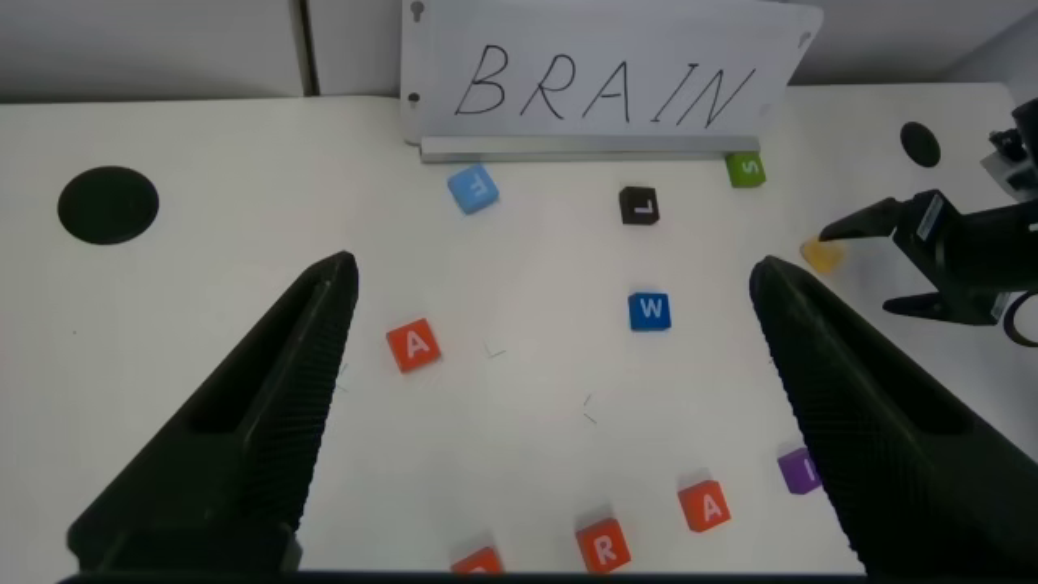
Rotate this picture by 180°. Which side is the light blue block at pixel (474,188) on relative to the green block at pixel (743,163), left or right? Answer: right
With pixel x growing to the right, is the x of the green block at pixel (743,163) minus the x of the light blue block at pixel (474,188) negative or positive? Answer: positive
